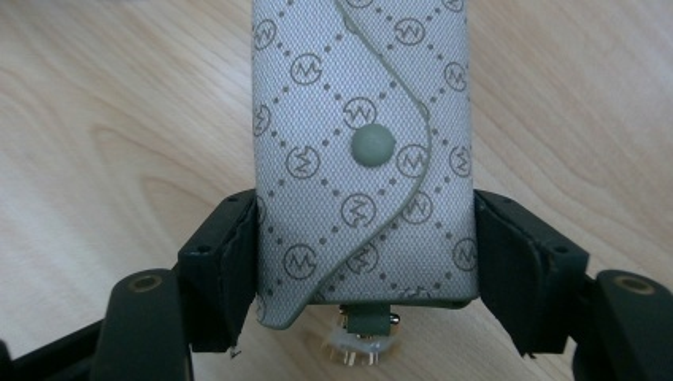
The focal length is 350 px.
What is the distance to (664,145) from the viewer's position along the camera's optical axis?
0.489 feet

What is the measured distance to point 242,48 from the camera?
142 mm

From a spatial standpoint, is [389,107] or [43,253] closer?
[389,107]

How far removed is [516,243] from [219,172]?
0.108 metres

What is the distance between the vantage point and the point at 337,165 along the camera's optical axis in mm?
84

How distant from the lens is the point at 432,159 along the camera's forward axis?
0.085 metres

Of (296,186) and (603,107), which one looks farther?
(603,107)

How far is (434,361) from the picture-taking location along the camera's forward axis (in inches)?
5.36

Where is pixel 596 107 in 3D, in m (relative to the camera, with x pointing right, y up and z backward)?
(0.113, 0.036, -0.149)

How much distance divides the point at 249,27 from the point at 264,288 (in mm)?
110

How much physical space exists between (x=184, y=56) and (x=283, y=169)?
0.089m

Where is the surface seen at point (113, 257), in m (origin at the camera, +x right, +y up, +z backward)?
(-0.086, -0.026, -0.133)

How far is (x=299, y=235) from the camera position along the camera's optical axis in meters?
0.085

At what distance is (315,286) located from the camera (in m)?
0.084

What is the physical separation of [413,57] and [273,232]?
5.6 centimetres

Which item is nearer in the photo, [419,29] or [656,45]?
[419,29]

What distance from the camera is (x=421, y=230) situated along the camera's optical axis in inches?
3.34
